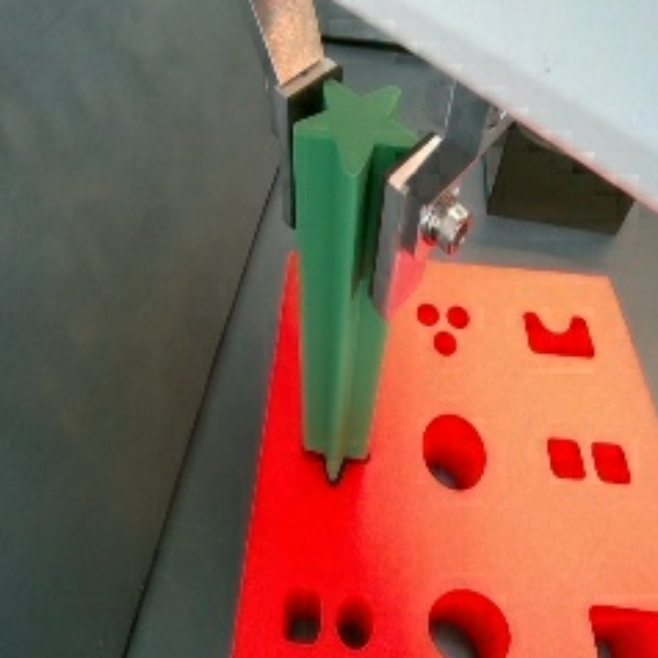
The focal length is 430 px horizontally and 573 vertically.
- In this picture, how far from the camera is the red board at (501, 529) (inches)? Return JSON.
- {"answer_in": 9}
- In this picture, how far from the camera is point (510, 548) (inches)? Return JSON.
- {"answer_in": 9}
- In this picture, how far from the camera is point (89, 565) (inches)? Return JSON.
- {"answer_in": 9}
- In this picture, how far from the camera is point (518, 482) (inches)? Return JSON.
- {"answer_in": 9}
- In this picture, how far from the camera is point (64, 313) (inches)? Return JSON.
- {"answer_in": 10}
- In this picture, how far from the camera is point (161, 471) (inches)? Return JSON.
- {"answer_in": 11}
